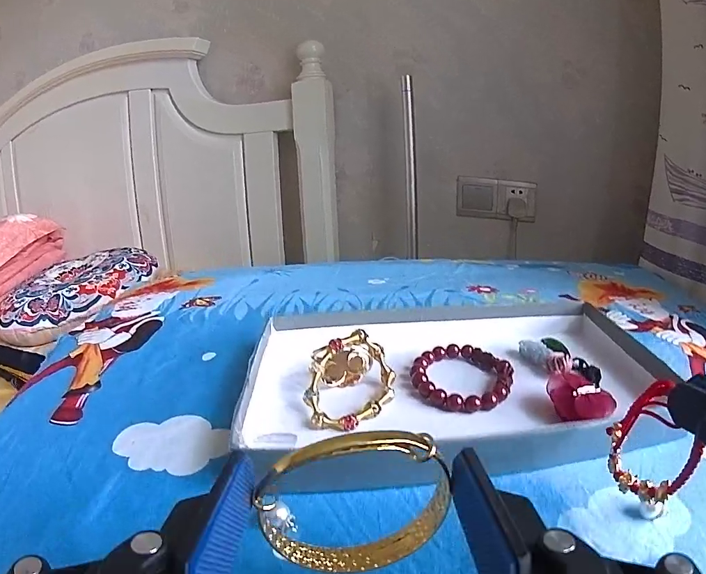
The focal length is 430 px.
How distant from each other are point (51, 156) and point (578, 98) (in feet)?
4.61

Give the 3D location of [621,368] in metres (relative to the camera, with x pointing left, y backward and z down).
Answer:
(-0.221, -0.300, 0.059)

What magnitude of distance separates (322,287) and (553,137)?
0.66 m

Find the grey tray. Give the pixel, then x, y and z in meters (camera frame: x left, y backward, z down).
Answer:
(518, 451), at (-0.089, -0.204, 0.085)

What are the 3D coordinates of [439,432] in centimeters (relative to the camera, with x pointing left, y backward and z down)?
(-5.4, -24.9, 8.8)

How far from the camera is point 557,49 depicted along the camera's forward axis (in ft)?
2.52

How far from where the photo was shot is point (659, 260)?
616mm

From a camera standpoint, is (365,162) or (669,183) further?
(365,162)

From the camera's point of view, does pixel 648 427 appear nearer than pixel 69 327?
Yes

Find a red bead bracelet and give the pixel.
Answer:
(461, 377)

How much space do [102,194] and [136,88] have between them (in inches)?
12.16

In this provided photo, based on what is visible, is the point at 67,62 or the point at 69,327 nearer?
the point at 69,327

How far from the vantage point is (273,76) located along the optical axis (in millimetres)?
908

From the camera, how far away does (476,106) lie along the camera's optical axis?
2.788 feet

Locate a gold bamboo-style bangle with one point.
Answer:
(352,383)

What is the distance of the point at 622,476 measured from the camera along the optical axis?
15.4 cm

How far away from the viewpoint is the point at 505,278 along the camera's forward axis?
0.54m

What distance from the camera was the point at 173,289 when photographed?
1.740 ft

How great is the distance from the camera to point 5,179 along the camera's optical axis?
1090mm

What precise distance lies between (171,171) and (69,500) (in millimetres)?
927
